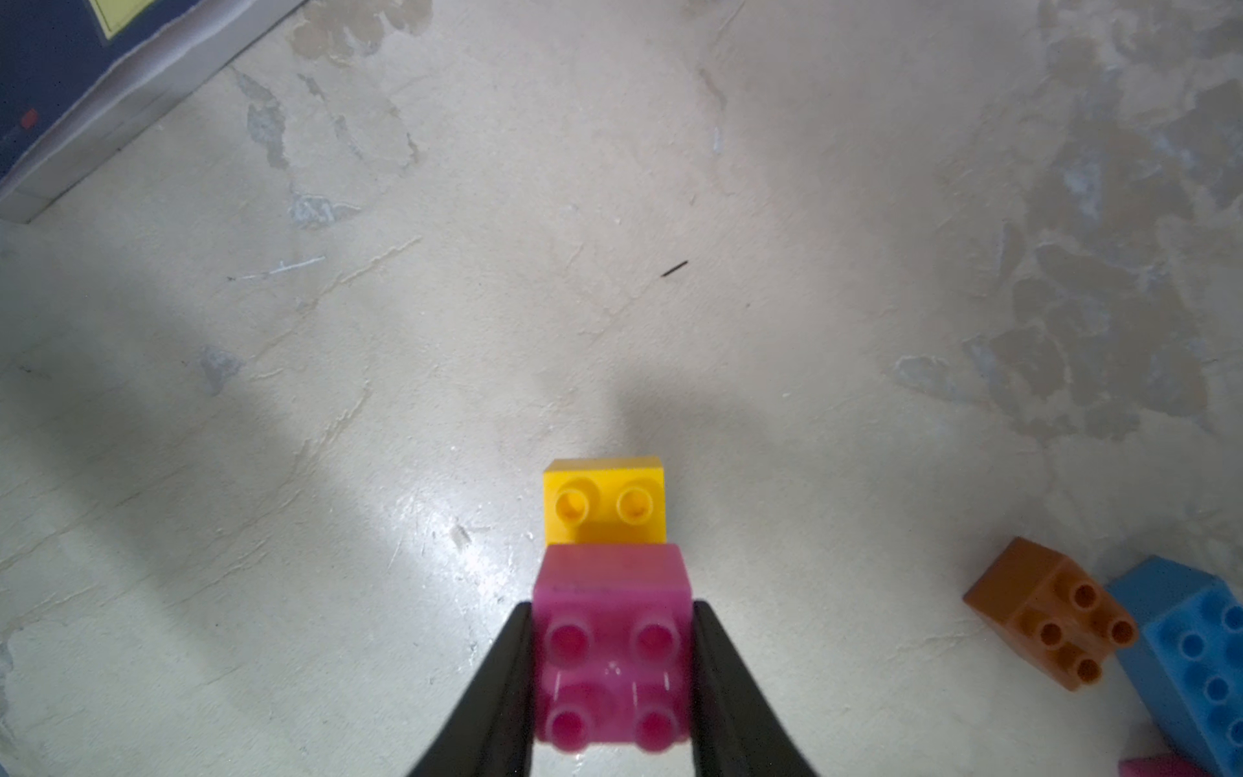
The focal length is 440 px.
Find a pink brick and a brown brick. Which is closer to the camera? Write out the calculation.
Pink brick: pixel (613, 673), depth ~ 8.7 cm
Brown brick: pixel (1050, 614), depth ~ 15.0 cm
Comparison: 8.7 < 15.0
Answer: pink brick
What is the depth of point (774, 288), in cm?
17.2
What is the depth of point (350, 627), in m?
0.176
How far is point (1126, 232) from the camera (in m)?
0.169
